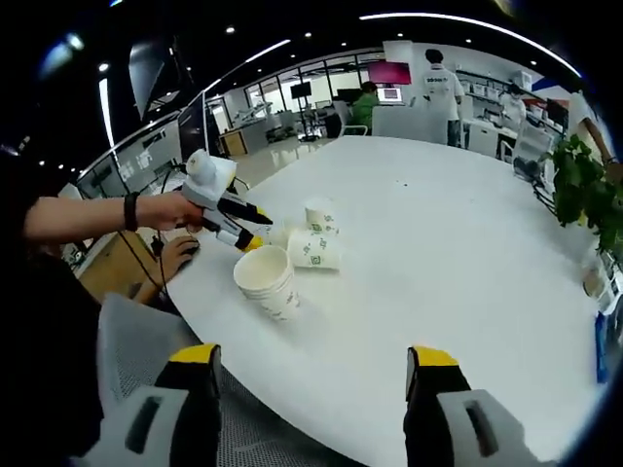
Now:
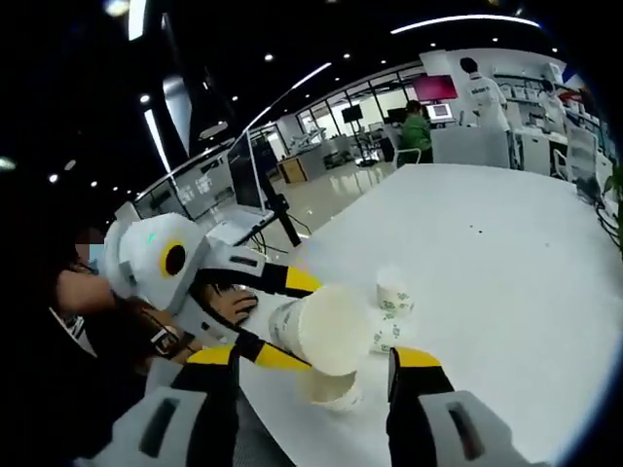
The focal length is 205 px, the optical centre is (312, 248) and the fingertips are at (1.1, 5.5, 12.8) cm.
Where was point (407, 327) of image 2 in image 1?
[333, 242]
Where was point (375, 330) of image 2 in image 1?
[304, 243]
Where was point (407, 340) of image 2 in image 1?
[333, 251]
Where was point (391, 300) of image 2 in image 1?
[318, 222]
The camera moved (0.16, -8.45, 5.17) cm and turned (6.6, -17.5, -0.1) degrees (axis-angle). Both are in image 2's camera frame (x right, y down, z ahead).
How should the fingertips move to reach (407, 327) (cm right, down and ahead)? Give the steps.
In image 1: (333, 242)
Lens distortion: too large to triangulate
Depth ≈ 24.5 cm
Right of the camera ≈ 13.0 cm
Down from the camera ≈ 10.8 cm
Offset = (right, down, depth) − fingertips = (13.0, 10.8, 24.5) − (1.1, 5.5, 12.8) = (11.9, 5.3, 11.7) cm
Would closing now pinch that exact spot? no
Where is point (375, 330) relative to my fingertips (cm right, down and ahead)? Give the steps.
In image 1: (304, 243)
Lens distortion: too large to triangulate
Depth ≈ 26.0 cm
Right of the camera ≈ 8.7 cm
Down from the camera ≈ 11.4 cm
Offset = (right, down, depth) − fingertips = (8.7, 11.4, 26.0) − (1.1, 5.5, 12.8) = (7.6, 5.9, 13.2) cm
Would closing now pinch that exact spot? no
